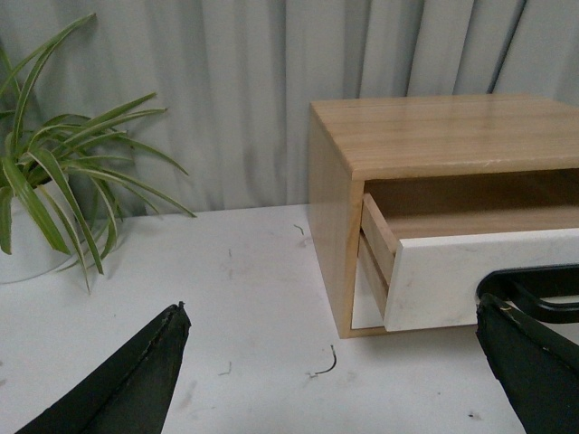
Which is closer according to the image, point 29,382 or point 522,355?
point 522,355

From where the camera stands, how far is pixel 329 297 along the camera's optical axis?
454 millimetres

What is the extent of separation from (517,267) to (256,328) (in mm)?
282

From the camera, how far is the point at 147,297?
0.477m

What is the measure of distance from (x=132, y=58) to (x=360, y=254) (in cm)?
42.4

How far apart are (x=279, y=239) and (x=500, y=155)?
34.9cm

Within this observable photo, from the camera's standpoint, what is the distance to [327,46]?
522 mm

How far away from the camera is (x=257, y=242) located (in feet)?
1.909

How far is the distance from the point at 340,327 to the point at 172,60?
436 millimetres

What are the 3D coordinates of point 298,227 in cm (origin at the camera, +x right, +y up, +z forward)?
(1.5, -0.9, 62.1)

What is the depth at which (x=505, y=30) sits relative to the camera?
53.0 cm

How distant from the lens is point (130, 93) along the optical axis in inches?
20.94

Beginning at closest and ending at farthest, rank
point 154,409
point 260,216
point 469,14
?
point 154,409 → point 469,14 → point 260,216

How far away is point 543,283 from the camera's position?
0.242 meters

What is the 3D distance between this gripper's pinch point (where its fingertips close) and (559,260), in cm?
22.2

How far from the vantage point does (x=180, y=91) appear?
546 mm

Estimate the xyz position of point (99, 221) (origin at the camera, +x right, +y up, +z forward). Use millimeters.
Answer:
(-326, 2, 618)

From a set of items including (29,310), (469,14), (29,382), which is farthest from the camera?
(469,14)

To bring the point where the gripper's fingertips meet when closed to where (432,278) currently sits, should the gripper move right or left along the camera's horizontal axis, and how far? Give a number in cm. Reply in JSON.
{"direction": "right", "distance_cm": 8.6}

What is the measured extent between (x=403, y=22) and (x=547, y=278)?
0.433 metres

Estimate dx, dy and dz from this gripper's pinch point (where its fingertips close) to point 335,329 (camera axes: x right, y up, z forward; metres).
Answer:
(0.044, -0.104, 0.319)

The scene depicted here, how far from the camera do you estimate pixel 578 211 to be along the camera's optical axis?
41.1cm

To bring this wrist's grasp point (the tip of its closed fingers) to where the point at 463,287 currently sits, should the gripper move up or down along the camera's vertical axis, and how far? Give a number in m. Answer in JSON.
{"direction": "down", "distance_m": 0.023}

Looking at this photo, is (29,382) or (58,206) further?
(58,206)

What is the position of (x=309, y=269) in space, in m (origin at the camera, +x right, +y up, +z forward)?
(0.029, -0.068, 0.519)

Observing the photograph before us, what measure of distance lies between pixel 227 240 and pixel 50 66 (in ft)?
1.161

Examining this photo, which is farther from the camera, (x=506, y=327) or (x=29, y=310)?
(x=29, y=310)
